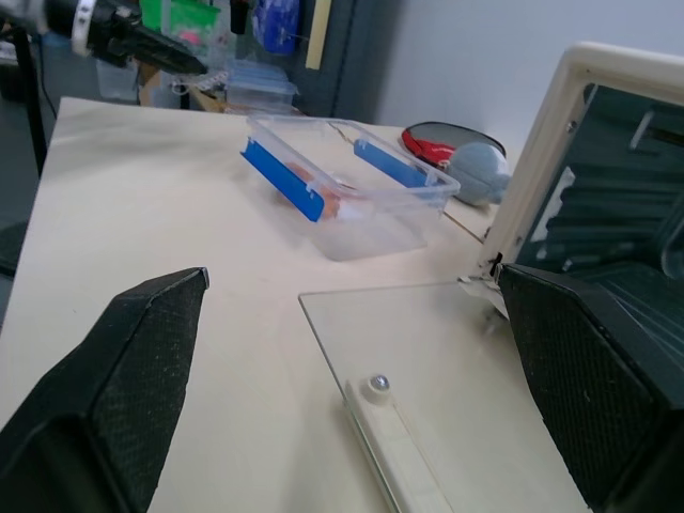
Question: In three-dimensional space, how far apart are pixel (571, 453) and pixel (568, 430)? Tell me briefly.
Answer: Straight-line distance, pixel (571, 453) to pixel (568, 430): 0.4 cm.

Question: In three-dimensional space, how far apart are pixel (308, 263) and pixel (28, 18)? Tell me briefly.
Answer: Straight-line distance, pixel (308, 263) to pixel (28, 18): 32.9 cm.

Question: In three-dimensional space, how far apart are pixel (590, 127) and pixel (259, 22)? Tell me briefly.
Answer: Straight-line distance, pixel (590, 127) to pixel (259, 22): 103.2 cm.

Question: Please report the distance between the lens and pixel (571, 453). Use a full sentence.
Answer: The estimated depth of pixel (571, 453) from the camera is 7.2 cm.

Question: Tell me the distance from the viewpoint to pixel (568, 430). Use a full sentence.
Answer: Looking through the camera, pixel (568, 430) is about 7.3 cm away.

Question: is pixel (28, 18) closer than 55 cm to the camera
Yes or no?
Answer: yes

